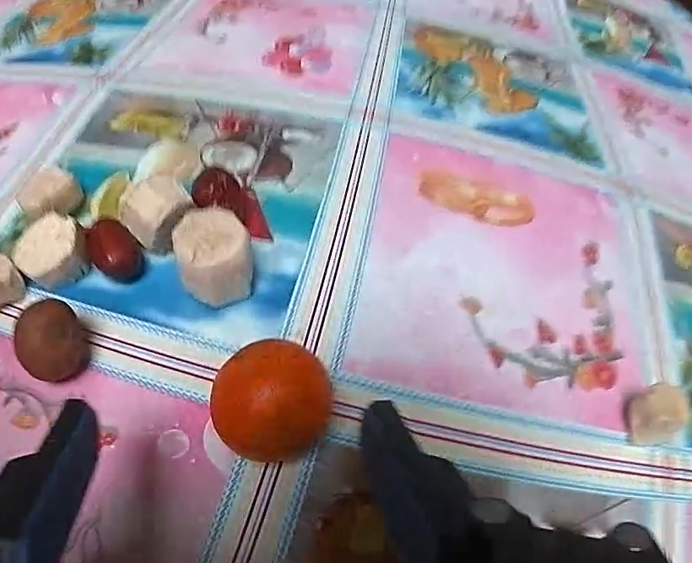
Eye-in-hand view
The distance between the camera and point (396, 400) comes out to 16.4cm.
Point (461, 151) lies at a distance from point (396, 400) of about 13.4cm.
The depth of point (21, 522) is 6.4cm.
Of point (461, 151) and point (352, 544), the one with the larger depth is point (461, 151).
Along the camera's viewing axis, point (297, 542) is 13.2cm out.
From where the picture was taken, point (124, 308) is about 16.8cm away.
